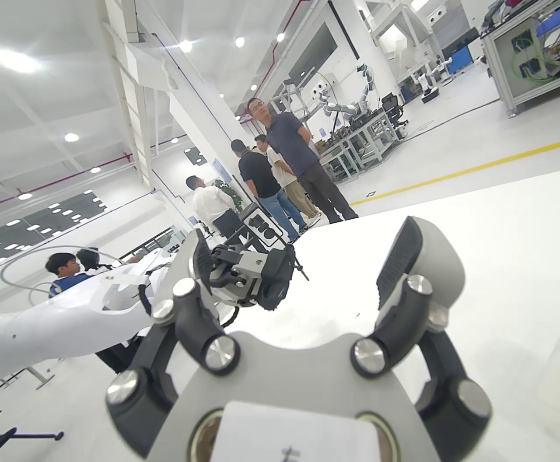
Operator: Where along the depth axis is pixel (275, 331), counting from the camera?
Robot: 0.44m
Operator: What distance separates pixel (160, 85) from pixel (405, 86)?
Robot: 5.91m
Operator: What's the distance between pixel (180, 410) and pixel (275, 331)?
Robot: 0.45m
